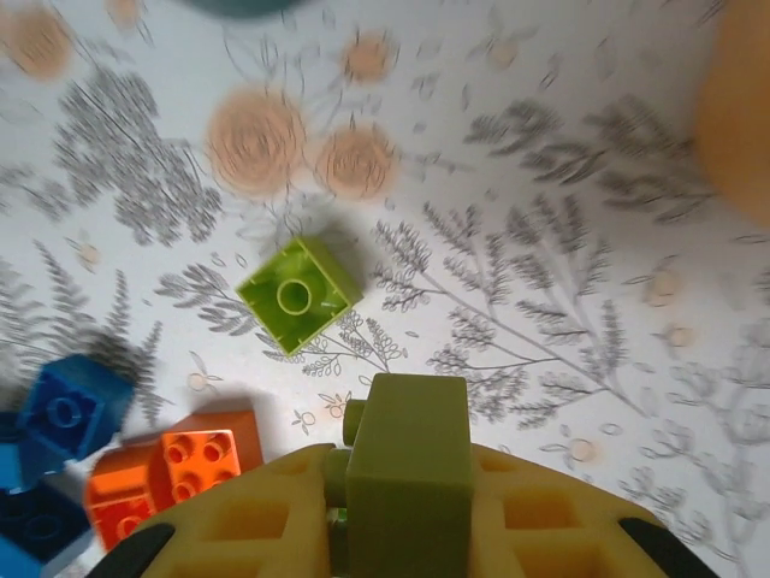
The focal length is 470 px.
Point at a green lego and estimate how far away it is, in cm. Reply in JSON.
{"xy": [407, 460], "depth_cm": 7.3}
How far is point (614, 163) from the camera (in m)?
0.163
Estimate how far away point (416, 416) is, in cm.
8.4
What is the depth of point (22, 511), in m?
0.209
